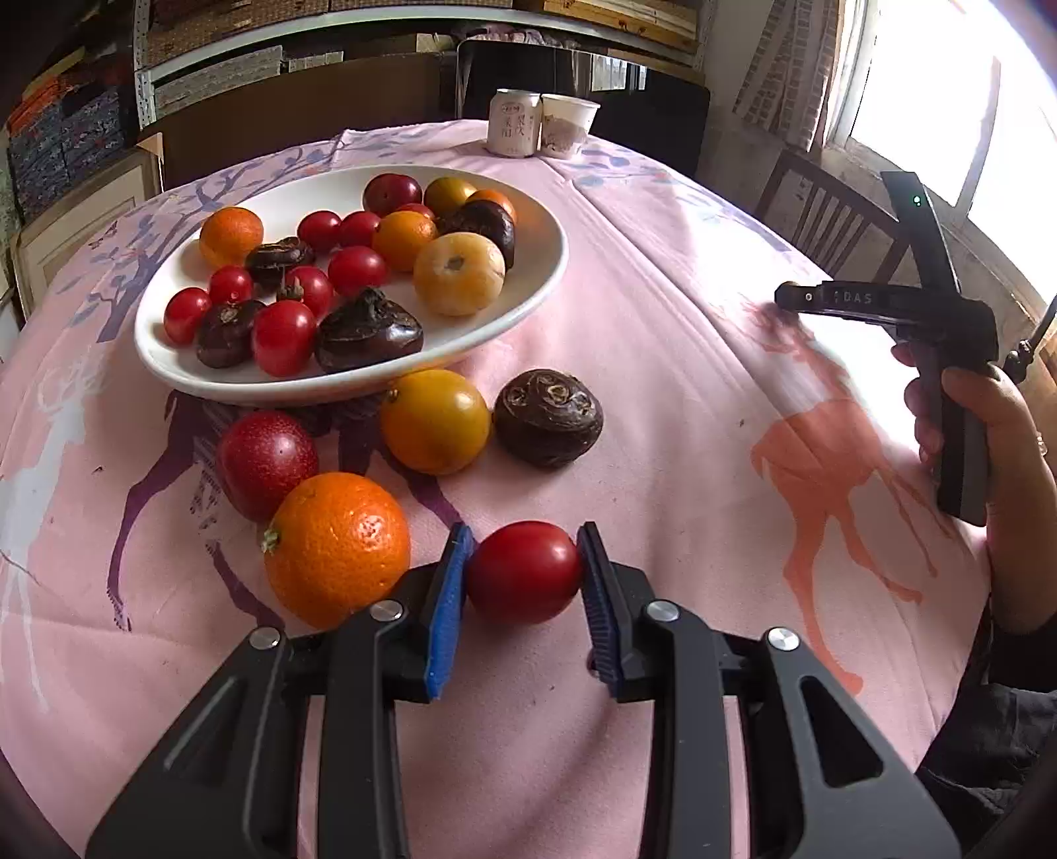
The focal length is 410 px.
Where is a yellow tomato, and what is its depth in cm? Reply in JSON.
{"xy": [435, 420], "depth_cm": 12.6}
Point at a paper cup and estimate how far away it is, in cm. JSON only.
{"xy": [568, 123], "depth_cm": 38.9}
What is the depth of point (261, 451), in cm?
10.9
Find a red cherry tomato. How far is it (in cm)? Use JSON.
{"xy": [525, 572], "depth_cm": 9.7}
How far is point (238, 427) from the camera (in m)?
0.11
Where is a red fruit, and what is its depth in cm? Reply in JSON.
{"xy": [265, 464], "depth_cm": 10.9}
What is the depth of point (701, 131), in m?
1.11
